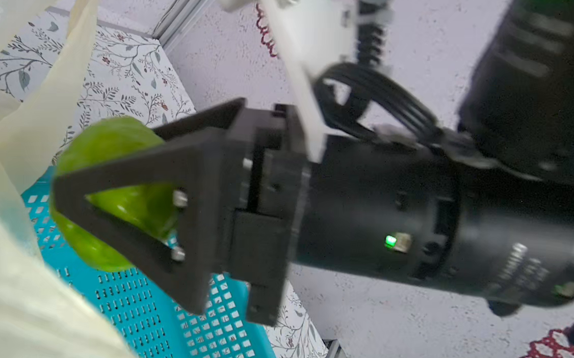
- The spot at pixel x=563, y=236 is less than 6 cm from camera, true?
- no
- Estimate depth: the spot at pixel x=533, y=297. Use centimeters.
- 13.8 cm
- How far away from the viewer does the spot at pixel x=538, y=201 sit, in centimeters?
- 13.5 cm
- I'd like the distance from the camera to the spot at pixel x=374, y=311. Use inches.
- 27.7 in
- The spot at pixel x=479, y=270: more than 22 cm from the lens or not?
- no
